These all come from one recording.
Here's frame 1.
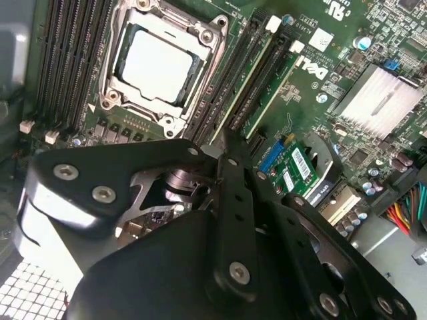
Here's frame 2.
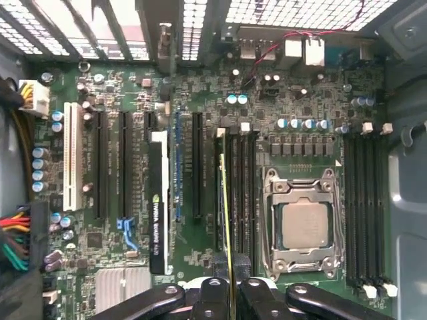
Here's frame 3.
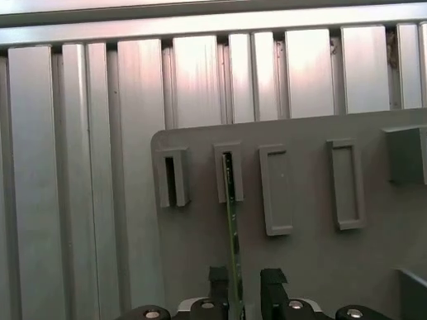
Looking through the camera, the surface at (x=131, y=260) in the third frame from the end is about 6.4 cm away.
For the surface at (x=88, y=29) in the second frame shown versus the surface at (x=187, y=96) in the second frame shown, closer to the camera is the surface at (x=88, y=29) in the second frame shown.
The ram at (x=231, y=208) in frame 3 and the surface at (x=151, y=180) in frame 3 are 6.3 cm apart.
